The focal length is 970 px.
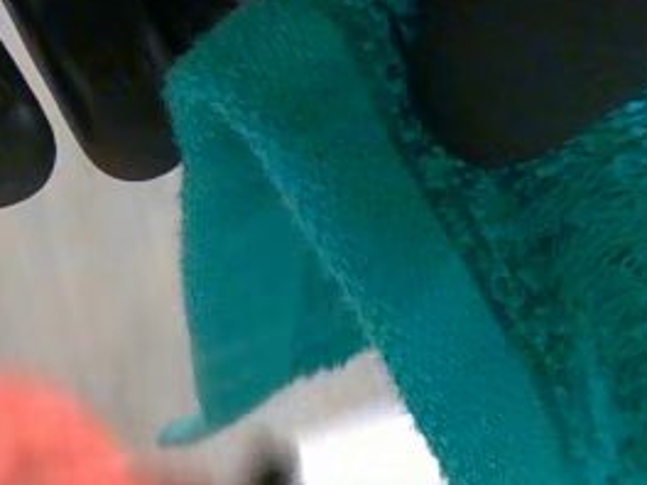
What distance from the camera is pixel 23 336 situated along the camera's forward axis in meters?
0.573

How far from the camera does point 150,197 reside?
0.585 metres

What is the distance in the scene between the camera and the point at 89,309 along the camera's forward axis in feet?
1.909

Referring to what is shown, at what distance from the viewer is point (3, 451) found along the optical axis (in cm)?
34.4

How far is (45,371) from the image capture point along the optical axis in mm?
578

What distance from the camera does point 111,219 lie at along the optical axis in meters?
0.580

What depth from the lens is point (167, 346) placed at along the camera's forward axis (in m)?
0.598

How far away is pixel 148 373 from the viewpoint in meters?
0.596
